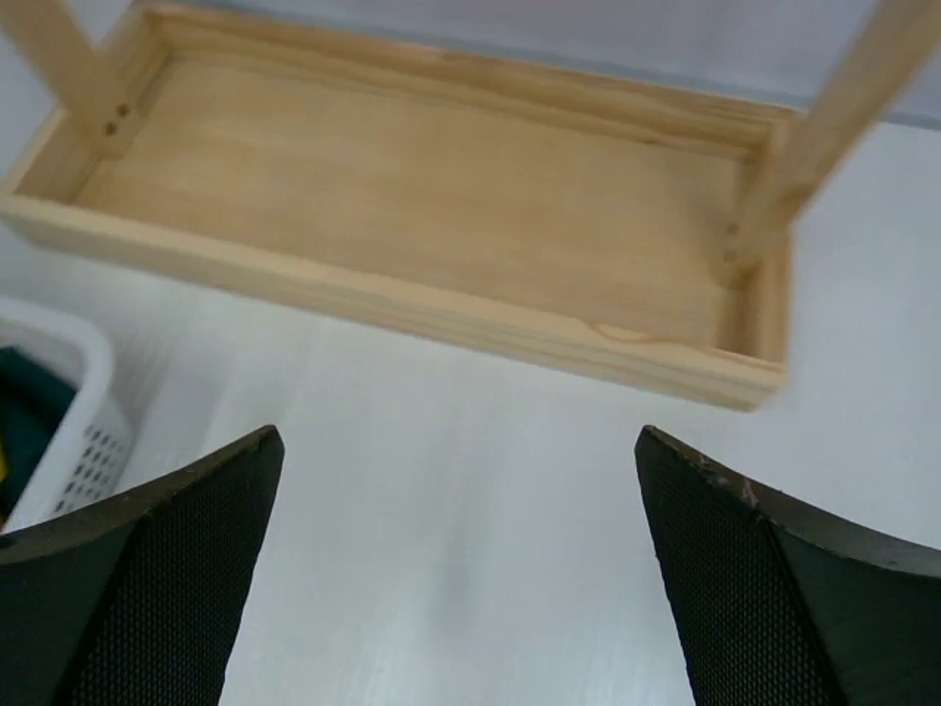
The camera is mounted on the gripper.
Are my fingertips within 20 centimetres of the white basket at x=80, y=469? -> No
